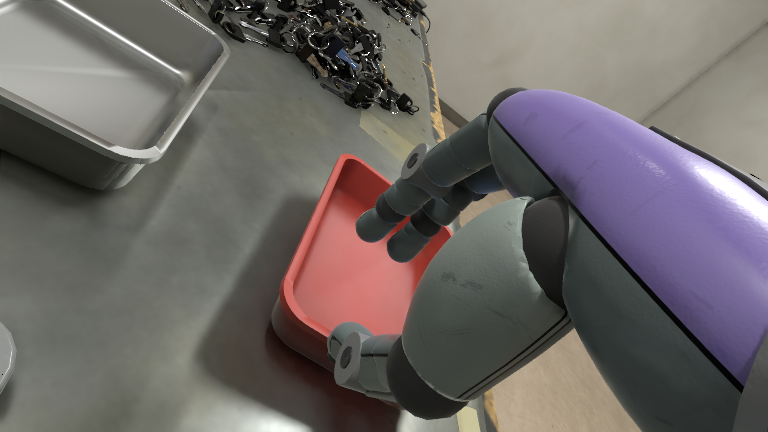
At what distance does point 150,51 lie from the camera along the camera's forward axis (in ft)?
0.987

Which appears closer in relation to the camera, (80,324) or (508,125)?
(508,125)

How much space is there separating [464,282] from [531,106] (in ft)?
0.159

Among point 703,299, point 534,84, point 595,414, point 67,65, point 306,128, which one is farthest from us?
point 534,84

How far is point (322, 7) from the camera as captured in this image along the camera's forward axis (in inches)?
22.39

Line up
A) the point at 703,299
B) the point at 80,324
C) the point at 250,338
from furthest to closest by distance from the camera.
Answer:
the point at 250,338 > the point at 80,324 > the point at 703,299

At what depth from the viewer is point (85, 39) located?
0.272m

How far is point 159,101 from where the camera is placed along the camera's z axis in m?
0.279

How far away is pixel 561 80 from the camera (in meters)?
3.328

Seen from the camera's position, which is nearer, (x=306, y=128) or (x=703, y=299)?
(x=703, y=299)

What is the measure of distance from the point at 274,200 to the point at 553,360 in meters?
2.139

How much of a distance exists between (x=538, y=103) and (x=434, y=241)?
0.258 m

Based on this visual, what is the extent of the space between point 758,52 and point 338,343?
13.050 ft

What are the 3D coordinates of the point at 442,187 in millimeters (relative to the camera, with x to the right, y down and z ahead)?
(21, -10, 161)

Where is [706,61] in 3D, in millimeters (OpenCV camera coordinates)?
(2361, -1131, 3217)

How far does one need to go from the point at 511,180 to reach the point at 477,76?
11.327 ft

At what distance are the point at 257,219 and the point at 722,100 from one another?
12.224ft

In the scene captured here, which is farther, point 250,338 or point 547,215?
point 250,338

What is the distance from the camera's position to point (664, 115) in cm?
335.7

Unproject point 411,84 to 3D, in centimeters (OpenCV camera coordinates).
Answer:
(4.2, -20.2, 67.7)

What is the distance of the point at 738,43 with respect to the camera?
3.135m

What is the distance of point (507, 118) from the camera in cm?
11.0

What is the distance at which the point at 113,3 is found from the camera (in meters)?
0.285
